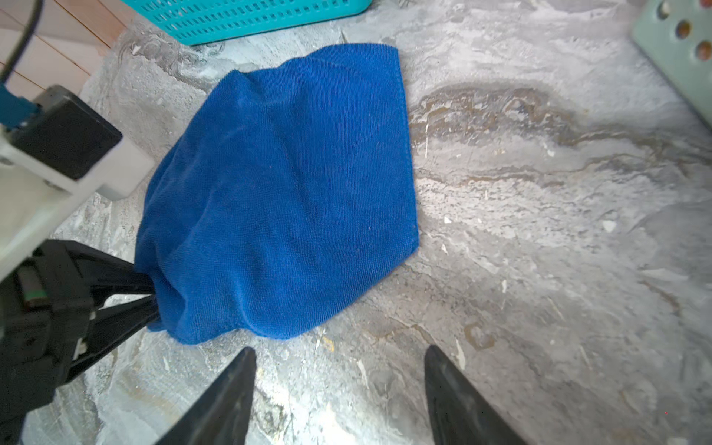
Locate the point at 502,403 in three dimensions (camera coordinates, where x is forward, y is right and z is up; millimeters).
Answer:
(120, 79, -84)

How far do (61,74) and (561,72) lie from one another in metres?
0.761

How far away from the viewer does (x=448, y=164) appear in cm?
16.7

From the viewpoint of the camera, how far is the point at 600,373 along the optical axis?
11.2 cm

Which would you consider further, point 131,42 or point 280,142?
point 131,42

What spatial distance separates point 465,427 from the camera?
2.61 inches

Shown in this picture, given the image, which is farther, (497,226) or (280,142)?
(280,142)

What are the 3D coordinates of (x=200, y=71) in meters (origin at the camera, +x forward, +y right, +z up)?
(0.321, -0.179, 0.178)

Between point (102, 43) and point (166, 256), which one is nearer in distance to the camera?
point (166, 256)

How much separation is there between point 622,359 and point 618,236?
0.054 meters

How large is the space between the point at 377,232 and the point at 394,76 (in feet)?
0.396

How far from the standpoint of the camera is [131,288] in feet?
0.530

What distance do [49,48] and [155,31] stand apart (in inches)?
8.77

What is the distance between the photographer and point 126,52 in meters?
0.430

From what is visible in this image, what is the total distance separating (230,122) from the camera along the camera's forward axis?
0.216 m

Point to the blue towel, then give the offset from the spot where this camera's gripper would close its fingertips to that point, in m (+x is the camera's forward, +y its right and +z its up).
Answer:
(284, 193), offset (0.091, -0.040, 0.068)

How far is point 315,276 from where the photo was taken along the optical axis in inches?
6.47

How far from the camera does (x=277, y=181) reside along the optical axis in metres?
0.188
